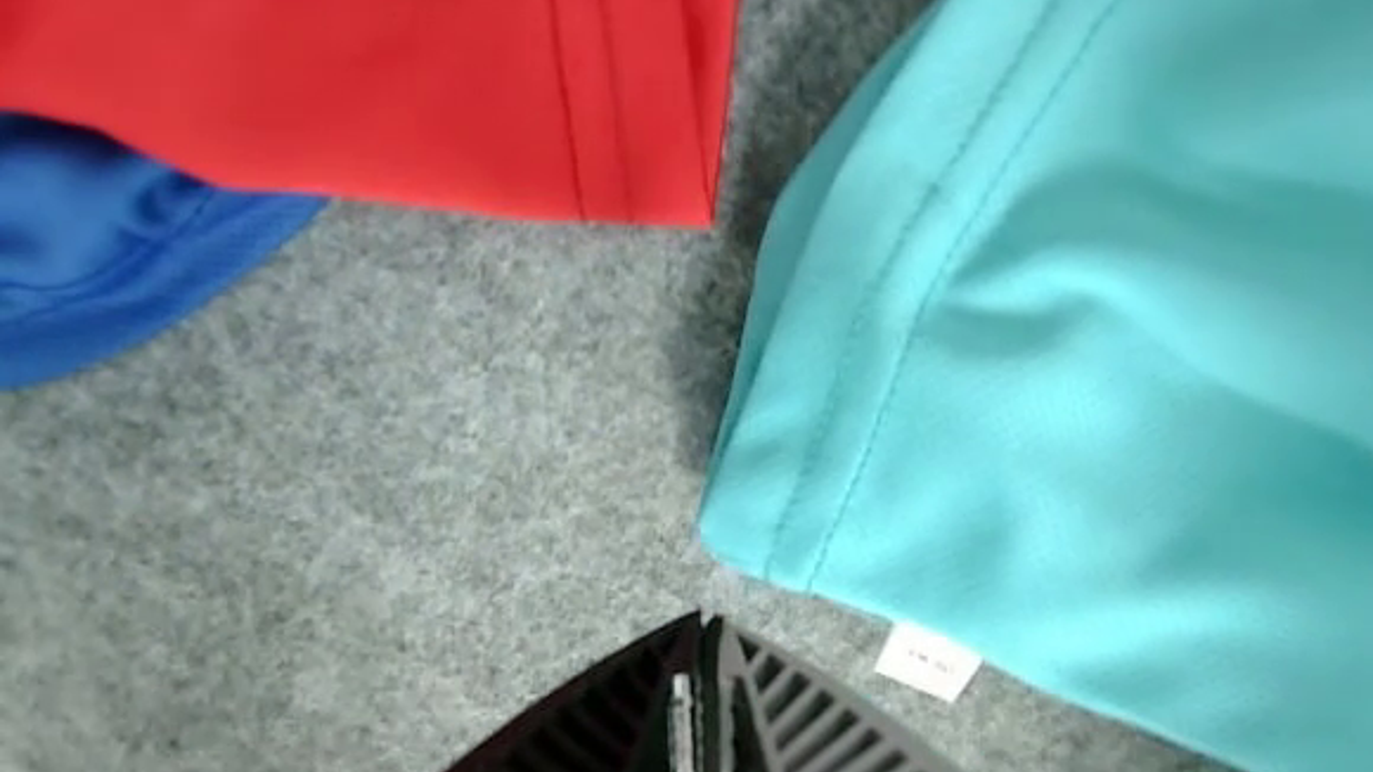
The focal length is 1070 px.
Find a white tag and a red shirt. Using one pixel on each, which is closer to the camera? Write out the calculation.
White tag: at (924, 666), depth ~ 18.4 cm
Red shirt: at (405, 50), depth ~ 14.6 cm
Depths: 14.6 < 18.4
Closer: red shirt
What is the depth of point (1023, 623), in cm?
16.6
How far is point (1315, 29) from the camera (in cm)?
14.8
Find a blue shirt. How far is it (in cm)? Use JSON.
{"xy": [95, 249], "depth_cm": 15.1}
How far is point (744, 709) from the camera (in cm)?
11.3
